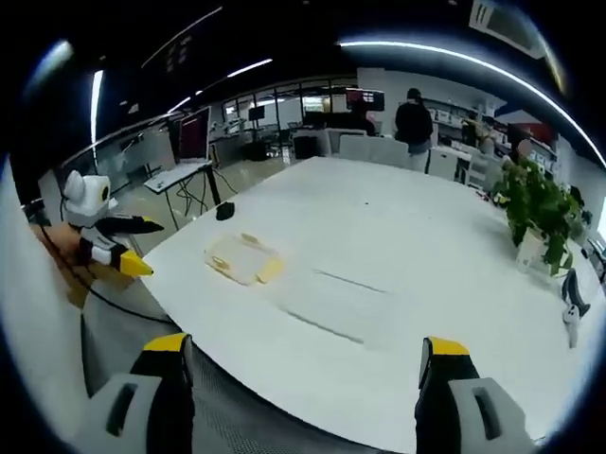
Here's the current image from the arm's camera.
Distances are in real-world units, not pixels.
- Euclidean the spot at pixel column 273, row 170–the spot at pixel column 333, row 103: 237.7 centimeters.
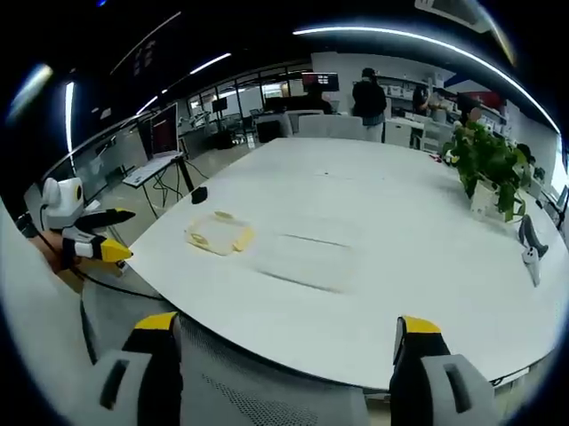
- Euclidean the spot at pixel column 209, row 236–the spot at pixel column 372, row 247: 38.4 centimeters.
